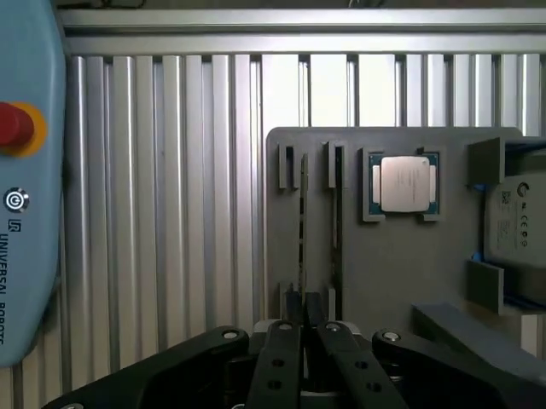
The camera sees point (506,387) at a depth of 7.6 centimetres.
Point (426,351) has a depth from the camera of 9.3 centimetres.
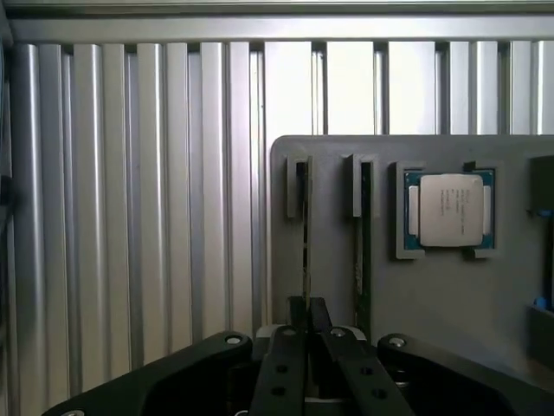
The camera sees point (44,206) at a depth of 21.7 centimetres.
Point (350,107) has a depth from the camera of 21.7 centimetres.
